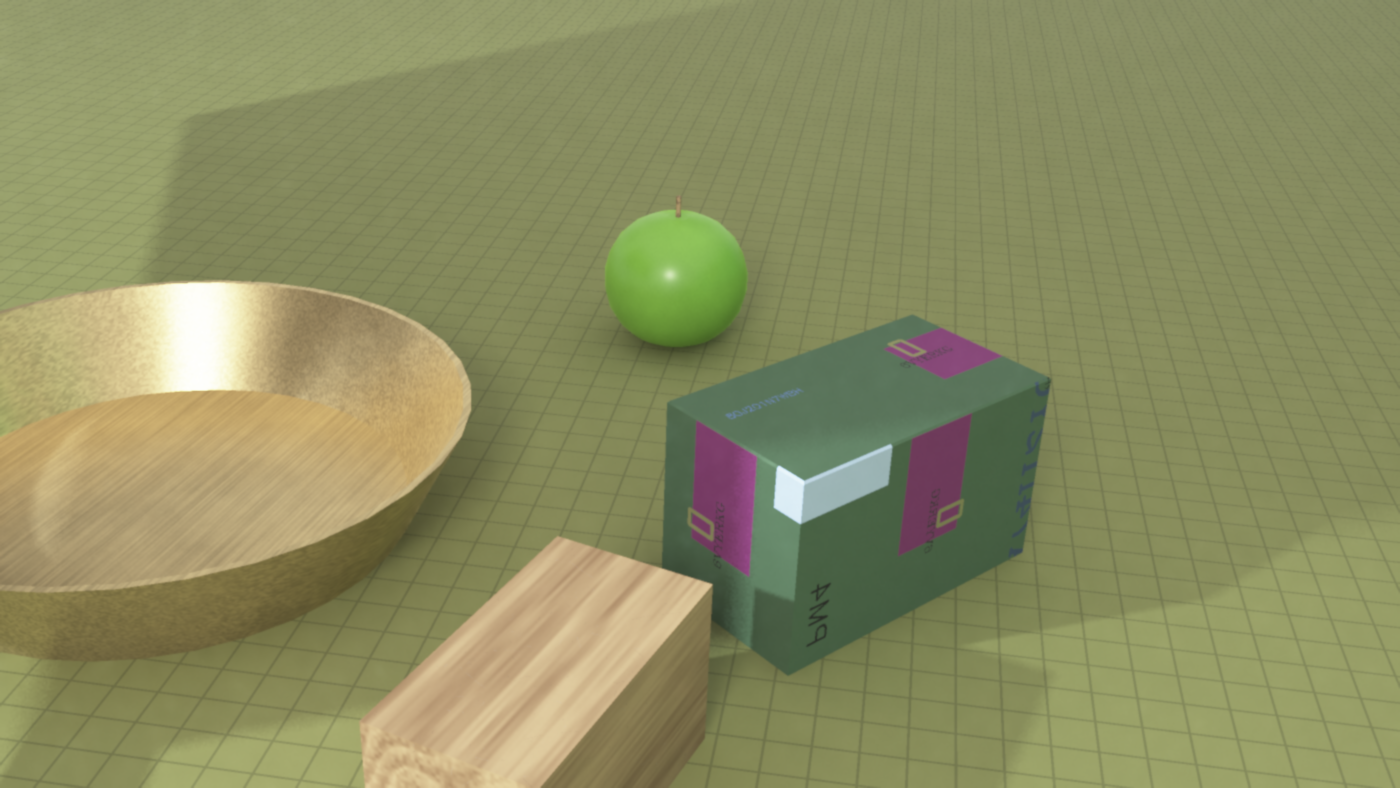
What's the range from the camera to the box @ (850, 484) in millimetres? Tell me briefly.
About 486 mm from the camera.

what is distance of pixel (643, 566) to the camera
I need it in millimetres. Tell me briefly.
About 456 mm from the camera.

Of pixel (779, 356) and pixel (477, 778), which lies nearer to the camera? Answer in a sentence.
Pixel (477, 778) sits closer.

Along the viewing direction, how far away is pixel (884, 338) in millimetres? Answer in a sentence.
I'd estimate 566 mm.

